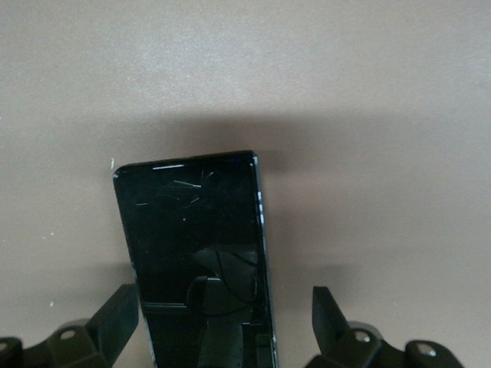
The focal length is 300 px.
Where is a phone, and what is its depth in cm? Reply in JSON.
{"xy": [192, 211], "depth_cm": 14.2}
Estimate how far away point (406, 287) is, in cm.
17.0
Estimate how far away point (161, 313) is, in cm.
15.6
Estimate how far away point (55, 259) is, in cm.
16.3
